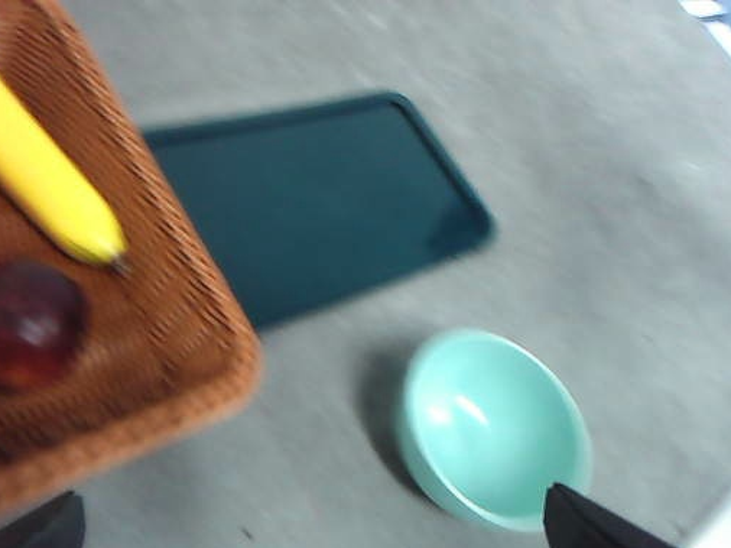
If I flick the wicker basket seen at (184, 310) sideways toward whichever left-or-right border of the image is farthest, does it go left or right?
Right
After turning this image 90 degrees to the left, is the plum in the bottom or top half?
Bottom
